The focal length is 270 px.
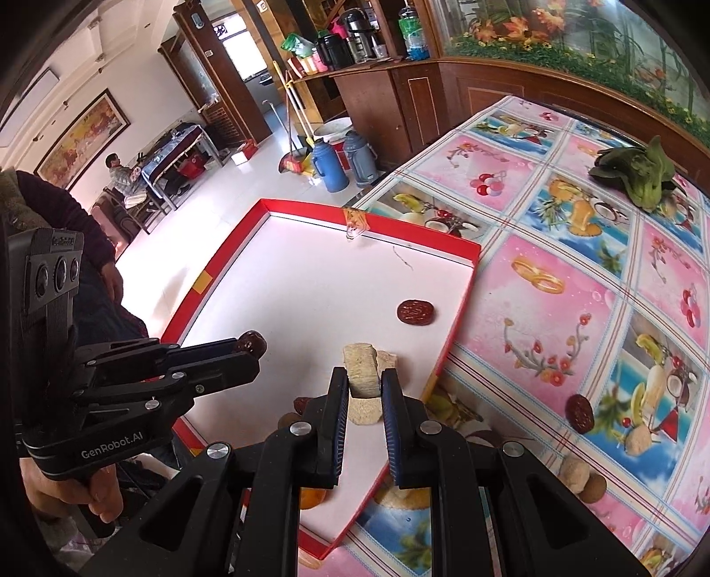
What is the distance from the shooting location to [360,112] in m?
1.311

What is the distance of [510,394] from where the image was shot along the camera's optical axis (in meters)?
0.167

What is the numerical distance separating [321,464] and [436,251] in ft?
0.672

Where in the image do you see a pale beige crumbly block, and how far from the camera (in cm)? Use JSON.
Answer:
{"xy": [362, 370], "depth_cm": 11.7}

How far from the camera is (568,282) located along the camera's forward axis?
0.190m

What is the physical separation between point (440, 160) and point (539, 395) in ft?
0.974

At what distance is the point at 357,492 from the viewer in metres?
0.158

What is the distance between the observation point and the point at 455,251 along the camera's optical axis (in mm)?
220

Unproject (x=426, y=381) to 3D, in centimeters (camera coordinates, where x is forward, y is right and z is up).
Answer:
(18.7, 4.6, -5.4)

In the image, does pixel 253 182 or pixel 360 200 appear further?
pixel 253 182

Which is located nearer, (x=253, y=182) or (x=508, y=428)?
(x=508, y=428)

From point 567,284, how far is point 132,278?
3517 millimetres

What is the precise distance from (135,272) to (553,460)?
11.580ft

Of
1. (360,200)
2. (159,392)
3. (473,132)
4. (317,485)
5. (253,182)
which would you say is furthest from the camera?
(253,182)

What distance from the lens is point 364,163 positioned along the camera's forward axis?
147.0cm

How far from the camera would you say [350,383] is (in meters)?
0.117

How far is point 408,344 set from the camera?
0.669ft

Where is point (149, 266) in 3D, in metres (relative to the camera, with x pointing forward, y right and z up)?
(2.218, -2.242, 0.407)
